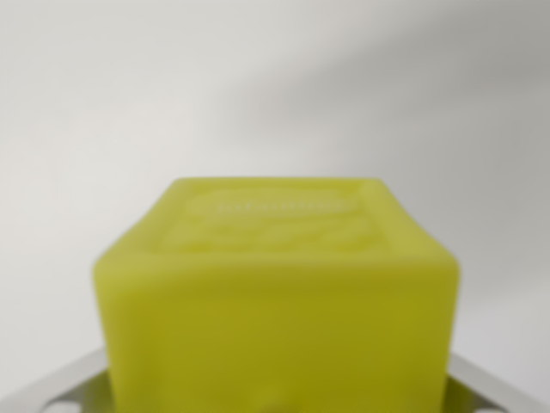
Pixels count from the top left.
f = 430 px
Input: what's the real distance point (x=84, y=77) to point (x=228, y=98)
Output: 4.2 inches
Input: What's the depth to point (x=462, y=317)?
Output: 14.8 inches
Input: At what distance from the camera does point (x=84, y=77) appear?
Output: 12.6 inches
